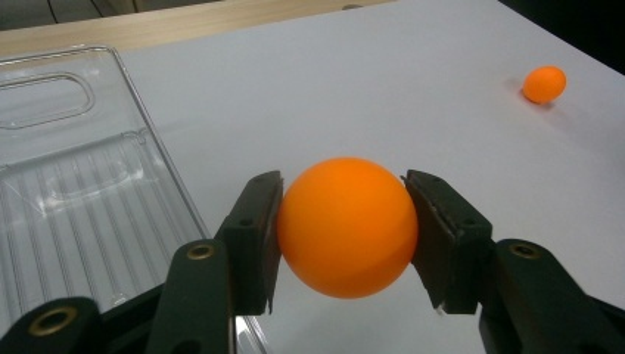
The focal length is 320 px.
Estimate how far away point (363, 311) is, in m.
0.200
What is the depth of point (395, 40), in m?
0.400
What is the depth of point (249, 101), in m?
0.291
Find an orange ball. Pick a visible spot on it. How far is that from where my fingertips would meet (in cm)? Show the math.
Where the fingertips would meet: pixel (340, 198), depth ≈ 11.4 cm
Orange ball: pixel (348, 230), depth ≈ 6.7 cm
Ahead = object depth − fingertip depth = 6.7 − 11.4 = -4.7 cm
Right of the fingertips ≈ -0.2 cm
Down from the fingertips ≈ 0.4 cm
Distance = √(ahead² + right² + down²) = √((-4.7)² + (-0.2)² + 0.4²) = 4.7 cm
